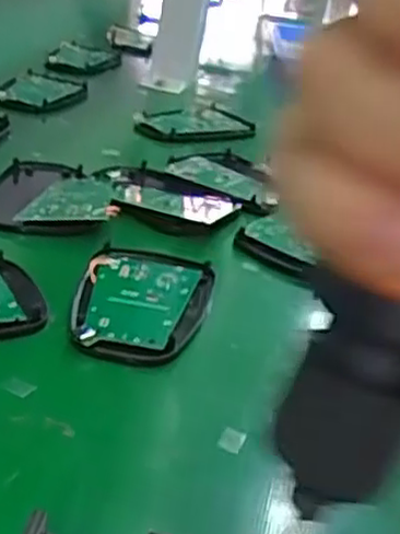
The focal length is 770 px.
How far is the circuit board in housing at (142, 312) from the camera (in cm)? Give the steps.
Edges: (74, 292), (205, 318)
Real size ~ 6.4 cm
Size in pixels = sqrt((205 - 74)**2 + (318 - 292)**2) = 134 px
Distance = focal length * real size / size in pixels = 770 * 6.4 / 134 = 36.8 cm
